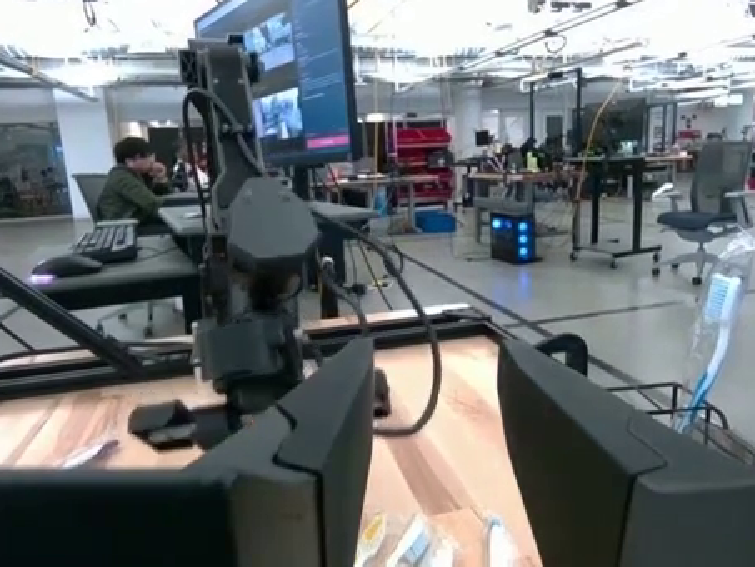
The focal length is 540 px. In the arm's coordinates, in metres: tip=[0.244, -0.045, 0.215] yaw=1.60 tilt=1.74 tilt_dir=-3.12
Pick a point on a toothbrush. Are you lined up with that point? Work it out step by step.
Toothbrush: at (724, 289)
Going straight down, the gripper lands: below the image
Error right in the image ~ 0.201 m
Error up in the image ~ 0.231 m
Image right, in the arm's axes = (cos(yaw), sin(yaw)) = (cos(1.60), sin(1.60)) = (-0.029, 1.000)
Image up, in the arm's axes = (-sin(yaw), cos(yaw)) = (-1.000, -0.029)
Move = error right * image right + error up * image up = 0.201 * (-0.029, 1.000) + 0.231 * (-1.000, -0.029) = (-0.237, 0.194) m
Target = tip + move = (0.244, -0.045) + (-0.237, 0.194) = (0.007, 0.149) m
Distance to move = sqrt((-0.237)**2 + 0.194**2) = 0.306 m
Lined up (within 0.02 m)? 0.306 >= 0.02, so no
